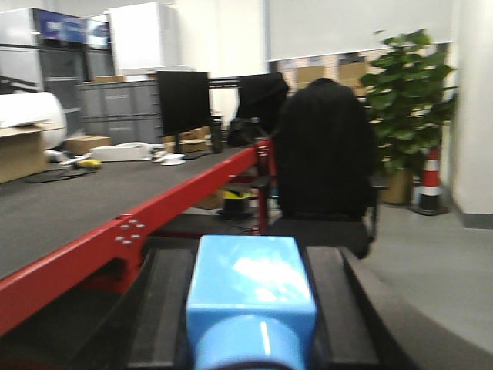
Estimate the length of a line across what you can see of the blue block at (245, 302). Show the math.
Actual size ≈ 2.9 cm
Edge pixels: (187, 302), (313, 302)
Size in the image = 313 - 187 = 126 px
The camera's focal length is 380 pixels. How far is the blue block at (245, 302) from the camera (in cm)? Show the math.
Distance = focal length × actual size / size in the image = 380 × 2.9 / 126 = 8.7 cm
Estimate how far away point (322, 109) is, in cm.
201.8
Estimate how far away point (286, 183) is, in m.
2.103
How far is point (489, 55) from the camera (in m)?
2.460
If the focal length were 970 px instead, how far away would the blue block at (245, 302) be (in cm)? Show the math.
Distance = focal length × actual size / size in the image = 970 × 2.9 / 126 = 22.3 cm
